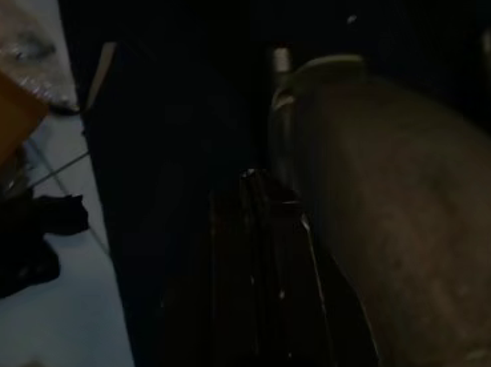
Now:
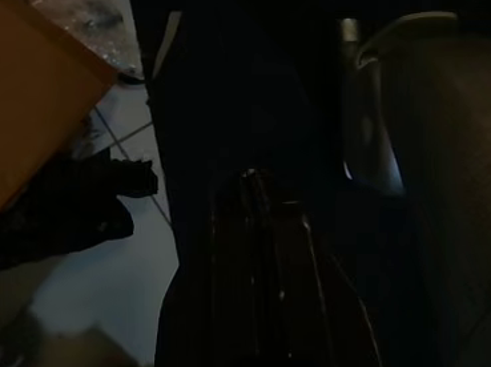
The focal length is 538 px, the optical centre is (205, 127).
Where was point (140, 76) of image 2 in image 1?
[74, 107]
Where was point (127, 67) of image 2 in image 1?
[59, 99]
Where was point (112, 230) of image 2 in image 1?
[34, 275]
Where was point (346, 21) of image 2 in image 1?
[278, 51]
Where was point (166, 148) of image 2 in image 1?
[103, 179]
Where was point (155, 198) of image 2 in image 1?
[92, 231]
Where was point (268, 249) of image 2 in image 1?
on the gripper
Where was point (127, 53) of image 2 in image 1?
[60, 85]
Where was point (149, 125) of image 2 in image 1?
[85, 156]
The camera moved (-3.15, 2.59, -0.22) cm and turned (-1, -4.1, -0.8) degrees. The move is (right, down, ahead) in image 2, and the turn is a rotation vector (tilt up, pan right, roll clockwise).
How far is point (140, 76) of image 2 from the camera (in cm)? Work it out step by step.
Same point in image 1: (74, 107)
Lens distortion: small
With the camera's turn undone = (74, 107) rotated by (1, 4.1, 0.8) degrees = (114, 96)
Parallax in x = 114 - 140 = -26 px
Pixels from centre = 114 - 205 = -91 px
Depth = (focal length * move right - pixels from centre * move ahead) / parallax = (538 * (-3.15) - (-91) * (-0.22)) / (-26) = (-1694.7 - 20.02) / (-26) = -1714.72 / (-26) = 66.0 cm
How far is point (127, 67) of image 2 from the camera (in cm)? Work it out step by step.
Same point in image 1: (59, 99)
Lens distortion: small
With the camera's turn undone = (59, 99) rotated by (1, 4.1, 0.8) degrees = (100, 88)
Parallax in x = 100 - 127 = -27 px
Pixels from centre = 100 - 205 = -105 px
Depth = (focal length * move right - pixels from centre * move ahead) / parallax = (538 * (-3.15) - (-105) * (-0.22)) / (-27) = (-1694.7 - 23.1) / (-27) = -1717.8 / (-27) = 63.6 cm
